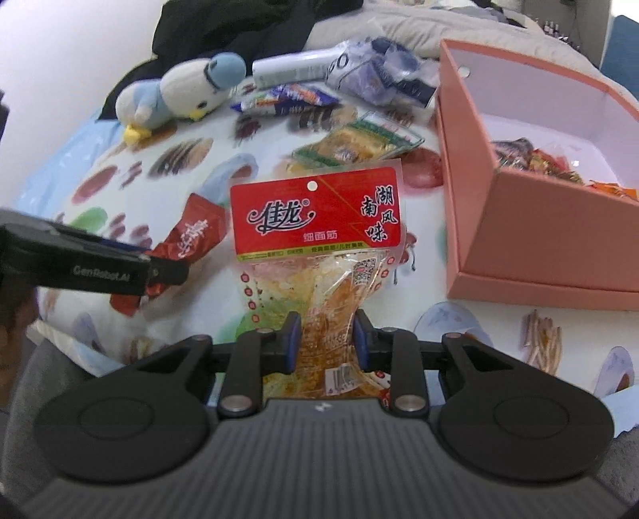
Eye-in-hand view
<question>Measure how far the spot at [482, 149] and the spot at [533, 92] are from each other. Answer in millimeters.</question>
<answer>347 millimeters.</answer>
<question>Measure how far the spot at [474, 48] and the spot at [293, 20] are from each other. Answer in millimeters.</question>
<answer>481 millimeters.</answer>
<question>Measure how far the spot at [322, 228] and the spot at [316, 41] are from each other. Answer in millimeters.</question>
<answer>620 millimeters.</answer>
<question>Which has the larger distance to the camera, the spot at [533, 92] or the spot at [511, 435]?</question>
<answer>The spot at [533, 92].</answer>
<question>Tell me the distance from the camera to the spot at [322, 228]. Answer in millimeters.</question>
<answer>156 millimeters.</answer>
